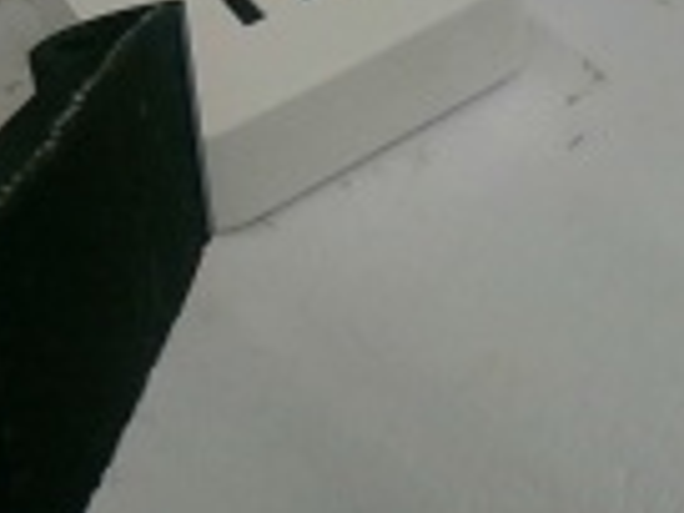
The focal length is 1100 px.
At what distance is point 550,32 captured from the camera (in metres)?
0.257

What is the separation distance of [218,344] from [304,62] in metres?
0.057

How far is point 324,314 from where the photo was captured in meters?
0.220

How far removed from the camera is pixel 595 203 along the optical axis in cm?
22.8

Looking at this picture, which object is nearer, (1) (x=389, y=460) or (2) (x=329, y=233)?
(1) (x=389, y=460)

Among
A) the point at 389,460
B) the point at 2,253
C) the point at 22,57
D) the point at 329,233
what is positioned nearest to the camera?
the point at 2,253

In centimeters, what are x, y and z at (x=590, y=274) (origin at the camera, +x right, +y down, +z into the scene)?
(5.0, 0.4, 21.8)

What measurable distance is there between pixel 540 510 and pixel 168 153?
0.361 feet

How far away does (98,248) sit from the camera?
0.094 metres

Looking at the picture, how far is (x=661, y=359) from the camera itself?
0.675 feet

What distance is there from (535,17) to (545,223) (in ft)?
0.204

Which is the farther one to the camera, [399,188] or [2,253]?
[399,188]

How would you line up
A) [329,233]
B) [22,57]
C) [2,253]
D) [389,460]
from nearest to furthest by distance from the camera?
[2,253], [389,460], [329,233], [22,57]

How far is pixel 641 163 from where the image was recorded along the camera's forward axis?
232 mm

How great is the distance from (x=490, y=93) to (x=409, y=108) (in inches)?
0.98

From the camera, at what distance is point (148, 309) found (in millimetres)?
104

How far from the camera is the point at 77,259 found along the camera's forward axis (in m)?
0.091

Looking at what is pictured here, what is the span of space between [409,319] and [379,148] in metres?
0.042

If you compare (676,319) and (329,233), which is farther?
(329,233)

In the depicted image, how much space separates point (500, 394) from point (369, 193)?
0.054 metres

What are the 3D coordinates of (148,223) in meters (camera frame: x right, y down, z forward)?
(-0.017, -0.003, 0.105)

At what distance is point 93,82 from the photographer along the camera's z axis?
0.308 feet

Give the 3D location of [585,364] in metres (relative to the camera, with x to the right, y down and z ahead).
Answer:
(0.047, 0.021, 0.207)
